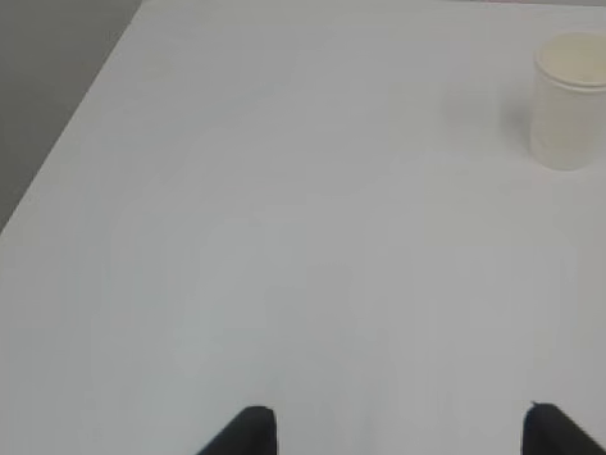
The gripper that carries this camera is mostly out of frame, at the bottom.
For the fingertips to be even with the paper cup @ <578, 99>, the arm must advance 37.7 cm.
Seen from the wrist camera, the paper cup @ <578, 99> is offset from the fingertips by 13.3 cm right.
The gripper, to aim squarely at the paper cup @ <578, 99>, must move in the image up.
